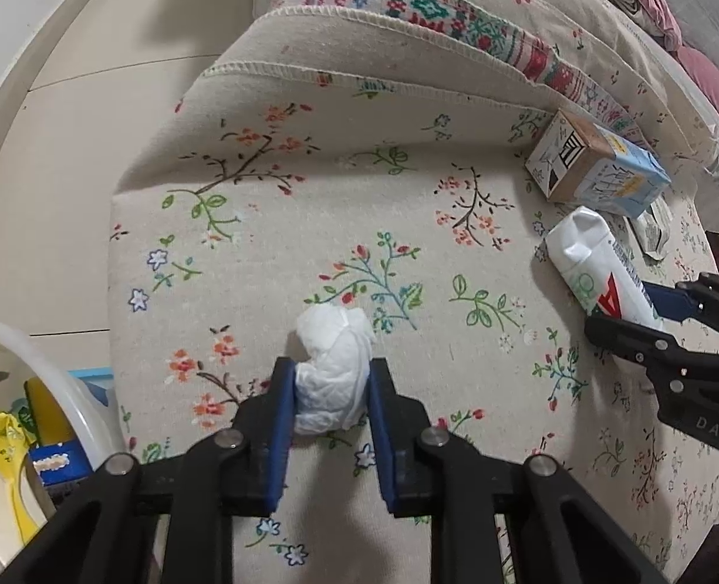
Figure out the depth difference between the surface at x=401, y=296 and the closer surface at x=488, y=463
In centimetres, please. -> roughly 8.2 cm
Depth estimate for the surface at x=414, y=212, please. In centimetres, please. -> roughly 17.1 cm
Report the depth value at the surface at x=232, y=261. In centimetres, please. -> roughly 13.7 cm
